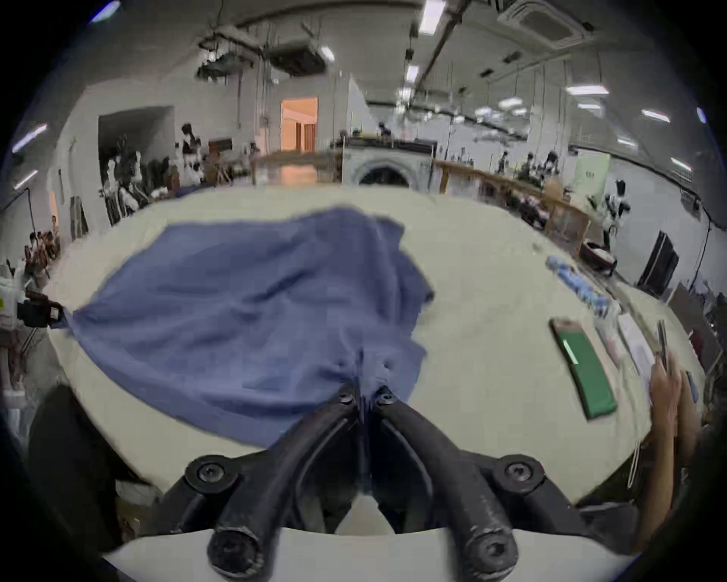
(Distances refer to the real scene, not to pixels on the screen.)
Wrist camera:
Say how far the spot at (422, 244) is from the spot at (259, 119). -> Approximately 6.616 m.
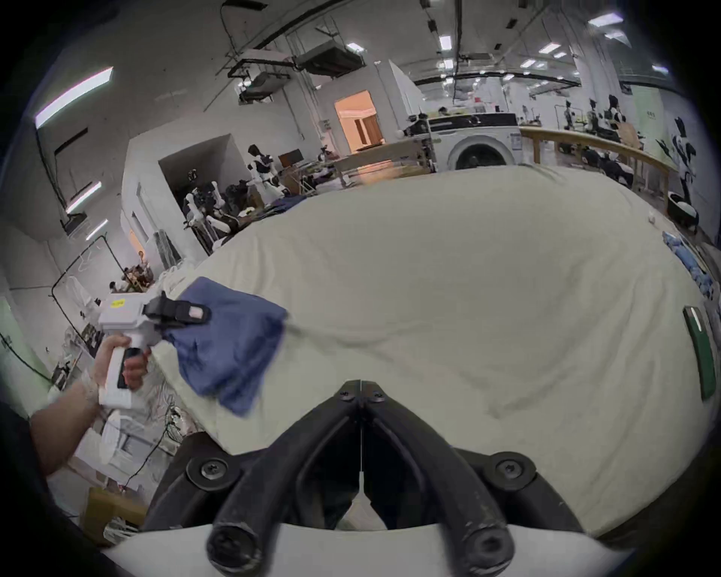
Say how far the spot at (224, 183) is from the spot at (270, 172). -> Approximately 2.274 m.
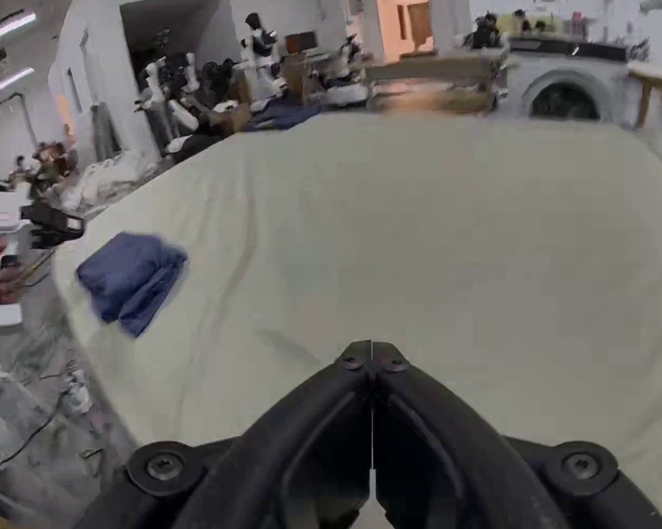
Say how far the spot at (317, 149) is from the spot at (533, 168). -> Approximately 0.557 m.
